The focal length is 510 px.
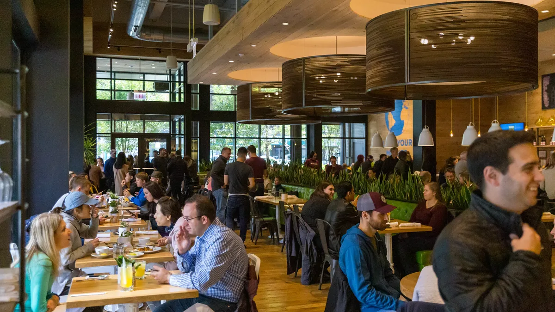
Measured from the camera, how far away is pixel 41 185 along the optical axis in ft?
20.9

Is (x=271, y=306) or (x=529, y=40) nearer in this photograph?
(x=529, y=40)

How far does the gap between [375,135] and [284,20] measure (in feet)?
24.1

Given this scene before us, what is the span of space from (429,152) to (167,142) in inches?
459

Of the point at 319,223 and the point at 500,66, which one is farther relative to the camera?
the point at 319,223

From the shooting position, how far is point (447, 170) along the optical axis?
27.6 ft

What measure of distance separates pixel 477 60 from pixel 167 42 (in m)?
15.6

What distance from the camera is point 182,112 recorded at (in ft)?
64.9

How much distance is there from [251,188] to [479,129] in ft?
31.8

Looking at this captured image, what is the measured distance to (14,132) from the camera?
6.46 feet

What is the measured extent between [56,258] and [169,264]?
1.04 meters

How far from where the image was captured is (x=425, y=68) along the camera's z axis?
3744mm

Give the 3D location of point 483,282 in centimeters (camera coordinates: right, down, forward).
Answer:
(54, 33, 134)

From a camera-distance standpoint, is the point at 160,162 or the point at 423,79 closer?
the point at 423,79

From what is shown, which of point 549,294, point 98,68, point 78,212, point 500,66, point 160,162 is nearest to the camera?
point 549,294

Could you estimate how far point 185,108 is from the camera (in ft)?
65.0

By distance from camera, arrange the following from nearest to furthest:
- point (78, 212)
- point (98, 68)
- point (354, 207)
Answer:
1. point (78, 212)
2. point (354, 207)
3. point (98, 68)

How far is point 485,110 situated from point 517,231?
1554 centimetres

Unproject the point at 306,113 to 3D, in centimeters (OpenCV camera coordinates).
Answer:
(43, -63, 747)

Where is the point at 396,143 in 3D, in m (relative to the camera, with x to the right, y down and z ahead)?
(2.92, -0.31, 12.52)

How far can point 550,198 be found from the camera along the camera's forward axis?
8281 millimetres

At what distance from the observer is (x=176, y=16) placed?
52.4ft

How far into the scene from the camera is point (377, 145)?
43.1ft
